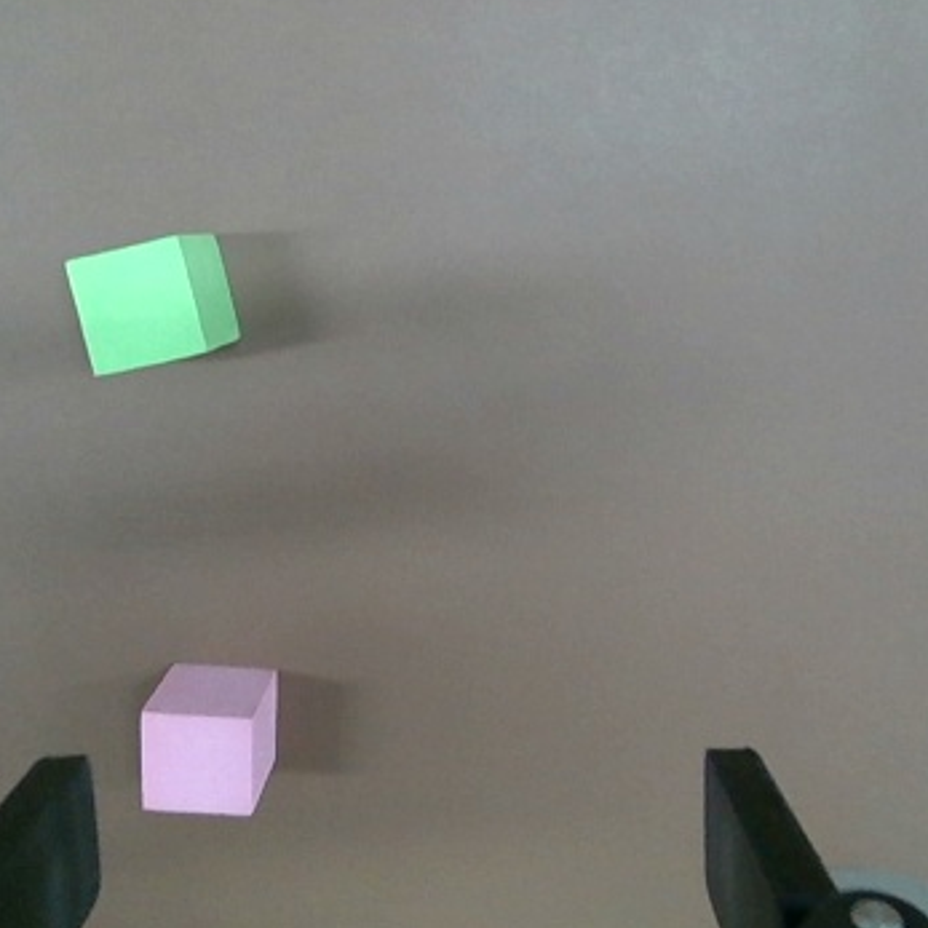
the green block @ <153, 303> gripper-relative location	left 14.2 centimeters, up 6.1 centimeters, forward 35.3 centimeters
the pink block @ <207, 726> lateral displacement	left 12.9 centimeters
distance camera to the pink block @ <207, 726>	55.7 centimeters
